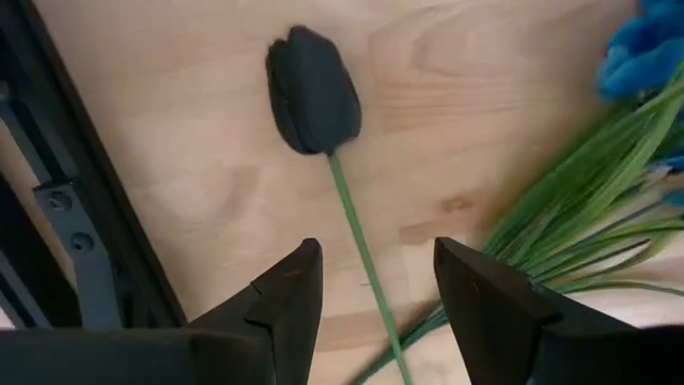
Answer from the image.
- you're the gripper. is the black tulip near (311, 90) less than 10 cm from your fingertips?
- Yes
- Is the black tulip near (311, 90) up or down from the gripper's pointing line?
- Up
